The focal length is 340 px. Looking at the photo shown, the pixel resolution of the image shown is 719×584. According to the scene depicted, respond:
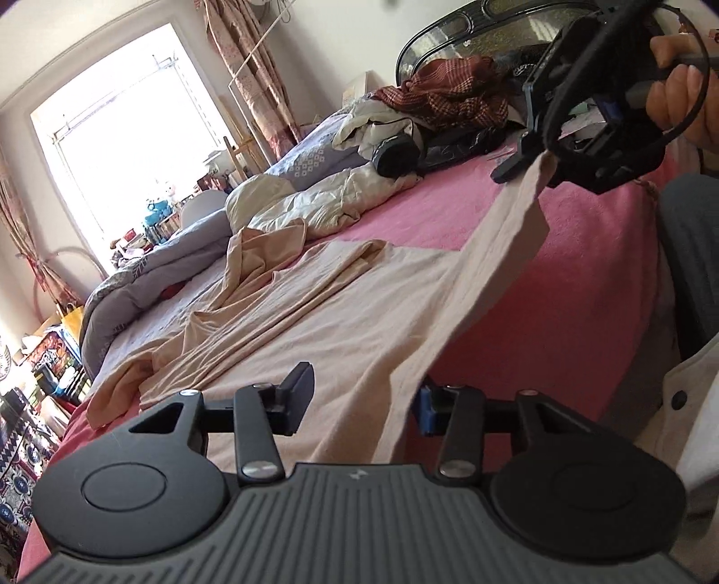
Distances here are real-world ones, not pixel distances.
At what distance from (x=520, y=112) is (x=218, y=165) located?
91.36 inches

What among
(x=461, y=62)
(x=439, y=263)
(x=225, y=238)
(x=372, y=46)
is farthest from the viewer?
(x=372, y=46)

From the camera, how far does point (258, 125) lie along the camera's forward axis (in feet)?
7.210

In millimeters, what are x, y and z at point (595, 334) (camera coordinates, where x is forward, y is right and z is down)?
(204, 173, 31)

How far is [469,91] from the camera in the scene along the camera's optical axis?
2.539 feet

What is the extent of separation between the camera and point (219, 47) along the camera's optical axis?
1906 mm

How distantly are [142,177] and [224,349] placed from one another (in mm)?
3137

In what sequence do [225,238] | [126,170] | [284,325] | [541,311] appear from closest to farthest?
1. [541,311]
2. [284,325]
3. [225,238]
4. [126,170]

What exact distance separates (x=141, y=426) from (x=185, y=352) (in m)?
0.442

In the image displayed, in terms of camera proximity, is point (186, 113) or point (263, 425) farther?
point (186, 113)

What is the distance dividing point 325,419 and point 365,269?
233mm

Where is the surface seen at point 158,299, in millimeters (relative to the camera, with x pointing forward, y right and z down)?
(1021, -710, 24)

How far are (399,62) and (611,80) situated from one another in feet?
5.976

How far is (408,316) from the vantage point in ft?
0.889

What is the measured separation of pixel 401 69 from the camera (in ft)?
5.148

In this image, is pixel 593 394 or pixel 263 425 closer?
pixel 263 425

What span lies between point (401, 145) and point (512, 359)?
66.4 centimetres

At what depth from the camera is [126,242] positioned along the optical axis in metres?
2.477

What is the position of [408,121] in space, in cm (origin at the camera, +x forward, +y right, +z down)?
(81.3, 12.5, -45.7)

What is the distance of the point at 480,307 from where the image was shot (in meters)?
0.156

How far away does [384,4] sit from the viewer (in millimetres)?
1330

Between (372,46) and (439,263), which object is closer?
(439,263)

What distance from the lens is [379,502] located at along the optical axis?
5.2 cm
